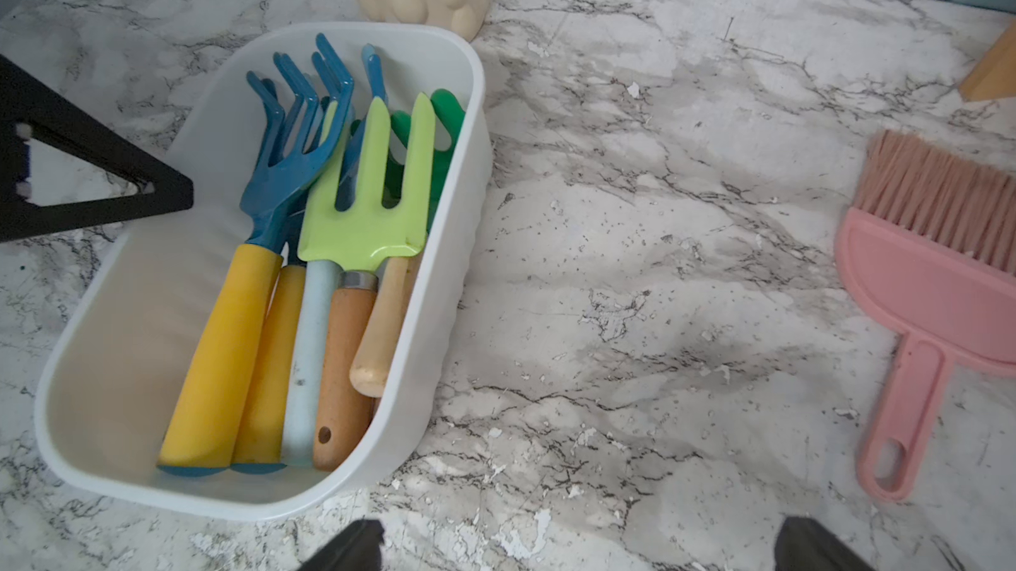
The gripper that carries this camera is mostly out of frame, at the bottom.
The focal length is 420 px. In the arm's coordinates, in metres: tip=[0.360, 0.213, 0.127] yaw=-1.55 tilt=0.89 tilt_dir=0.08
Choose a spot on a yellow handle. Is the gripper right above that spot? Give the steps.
Yellow handle: pixel (199, 441)
Going straight down, the gripper lands at: (588, 530)
Offset right in the picture ≈ -0.160 m
Offset up in the picture ≈ 0.030 m
Picture right, in the arm's axes = (cos(yaw), sin(yaw)) = (cos(-1.55), sin(-1.55)) = (0.021, -1.000)
Picture up, in the arm's axes = (-sin(yaw), cos(yaw)) = (1.000, 0.021)
Move = offset right · picture right + offset up · picture up = -0.160 · (0.021, -1.000) + 0.030 · (1.000, 0.021) = (0.027, 0.161) m
New position = tip + move = (0.360, 0.213) + (0.027, 0.161) = (0.387, 0.374) m
Distance to move = √(0.027² + 0.161²) = 0.163 m
Lined up (within 0.02 m)? 0.163 ≥ 0.02, so no
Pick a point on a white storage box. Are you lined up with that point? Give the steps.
White storage box: pixel (119, 359)
Going straight down, the gripper lands at: (588, 530)
Offset right in the picture ≈ -0.208 m
Offset up in the picture ≈ 0.062 m
Picture right, in the arm's axes = (cos(yaw), sin(yaw)) = (cos(-1.55), sin(-1.55)) = (0.021, -1.000)
Picture up, in the arm's axes = (-sin(yaw), cos(yaw)) = (1.000, 0.021)
Move = offset right · picture right + offset up · picture up = -0.208 · (0.021, -1.000) + 0.062 · (1.000, 0.021) = (0.058, 0.209) m
New position = tip + move = (0.360, 0.213) + (0.058, 0.209) = (0.418, 0.422) m
Distance to move = √(0.058² + 0.209²) = 0.217 m
Lined up (within 0.02 m)? 0.217 ≥ 0.02, so no
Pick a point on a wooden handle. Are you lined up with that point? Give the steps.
Wooden handle: pixel (375, 351)
Going straight down, the gripper lands at: (588, 530)
Offset right in the picture ≈ -0.089 m
Offset up in the picture ≈ 0.064 m
Picture right, in the arm's axes = (cos(yaw), sin(yaw)) = (cos(-1.55), sin(-1.55)) = (0.021, -1.000)
Picture up, in the arm's axes = (-sin(yaw), cos(yaw)) = (1.000, 0.021)
Move = offset right · picture right + offset up · picture up = -0.089 · (0.021, -1.000) + 0.064 · (1.000, 0.021) = (0.062, 0.090) m
New position = tip + move = (0.360, 0.213) + (0.062, 0.090) = (0.422, 0.303) m
Distance to move = √(0.062² + 0.090²) = 0.109 m
Lined up (within 0.02 m)? 0.109 ≥ 0.02, so no
